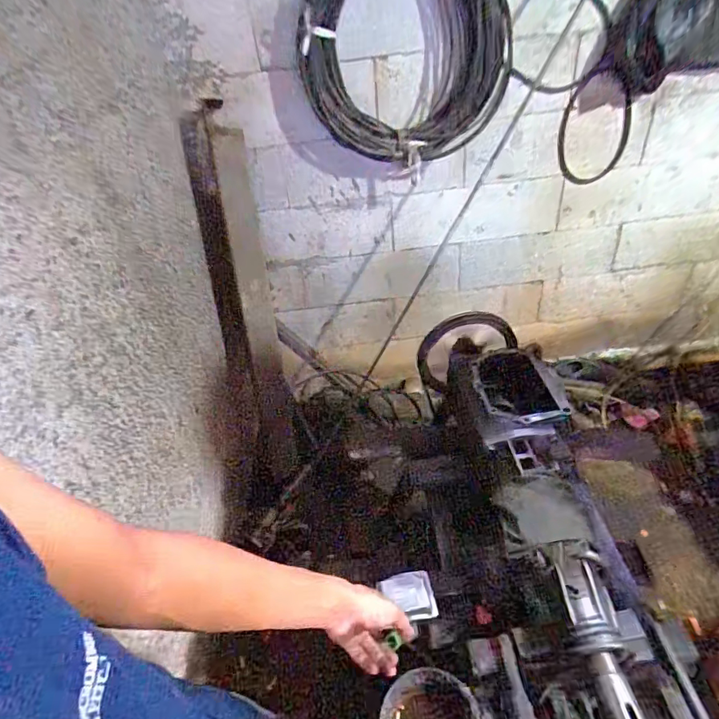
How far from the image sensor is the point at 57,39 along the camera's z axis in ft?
2.86

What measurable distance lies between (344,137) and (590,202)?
0.84 m

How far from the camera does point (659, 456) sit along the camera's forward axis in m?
1.53

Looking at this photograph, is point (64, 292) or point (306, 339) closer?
point (64, 292)

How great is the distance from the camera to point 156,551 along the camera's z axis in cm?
39.4

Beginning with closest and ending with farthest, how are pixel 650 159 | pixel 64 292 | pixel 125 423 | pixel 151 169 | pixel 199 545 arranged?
pixel 199 545 → pixel 64 292 → pixel 125 423 → pixel 151 169 → pixel 650 159

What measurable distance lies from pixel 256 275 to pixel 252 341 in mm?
304

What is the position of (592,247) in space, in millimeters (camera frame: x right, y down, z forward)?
(834, -402, 1599)

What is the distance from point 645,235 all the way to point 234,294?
1.45 metres

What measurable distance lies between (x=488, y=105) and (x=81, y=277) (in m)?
1.06

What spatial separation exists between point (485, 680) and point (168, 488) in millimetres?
792

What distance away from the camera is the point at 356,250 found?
1.55m

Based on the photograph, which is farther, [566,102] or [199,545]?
[566,102]

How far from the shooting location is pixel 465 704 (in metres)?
0.57

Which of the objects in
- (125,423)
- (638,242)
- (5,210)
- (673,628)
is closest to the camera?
(5,210)

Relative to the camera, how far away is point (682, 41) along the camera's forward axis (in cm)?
119.6

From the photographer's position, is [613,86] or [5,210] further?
[613,86]

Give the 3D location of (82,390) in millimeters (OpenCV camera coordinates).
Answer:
(-489, 54, 789)

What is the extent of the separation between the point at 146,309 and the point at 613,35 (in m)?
1.39

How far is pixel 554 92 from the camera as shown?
1.25 meters

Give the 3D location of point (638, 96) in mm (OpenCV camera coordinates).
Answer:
(806, -763, 1293)

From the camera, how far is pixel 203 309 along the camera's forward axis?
1375 millimetres

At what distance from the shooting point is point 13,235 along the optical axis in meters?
0.69
